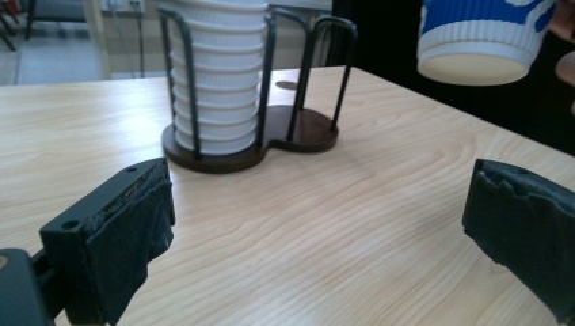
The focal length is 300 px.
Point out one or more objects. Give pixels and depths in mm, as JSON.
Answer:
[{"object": "held cup", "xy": [480, 41], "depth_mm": 148}]

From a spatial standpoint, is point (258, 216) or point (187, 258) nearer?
point (187, 258)

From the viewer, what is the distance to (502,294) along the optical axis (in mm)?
199

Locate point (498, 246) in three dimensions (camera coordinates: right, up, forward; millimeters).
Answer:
(56, -22, 78)

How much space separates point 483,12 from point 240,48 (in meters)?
0.159

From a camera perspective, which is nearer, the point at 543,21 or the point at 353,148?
the point at 543,21

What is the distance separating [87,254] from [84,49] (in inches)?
132.73

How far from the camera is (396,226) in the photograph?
0.243 metres

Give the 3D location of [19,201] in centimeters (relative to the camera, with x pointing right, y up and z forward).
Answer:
(-19.2, -2.8, 20.9)

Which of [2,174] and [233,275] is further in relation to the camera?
[2,174]

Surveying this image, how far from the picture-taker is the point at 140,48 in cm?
136.5

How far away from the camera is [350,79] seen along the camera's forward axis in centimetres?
61.6

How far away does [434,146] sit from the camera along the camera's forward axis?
0.390 meters

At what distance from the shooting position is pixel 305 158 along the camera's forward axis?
1.036 feet

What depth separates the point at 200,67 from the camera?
22.9cm

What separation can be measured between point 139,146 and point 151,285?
0.538 feet

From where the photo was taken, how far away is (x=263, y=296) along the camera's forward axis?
175 mm

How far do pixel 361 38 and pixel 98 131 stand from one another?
149.7 cm
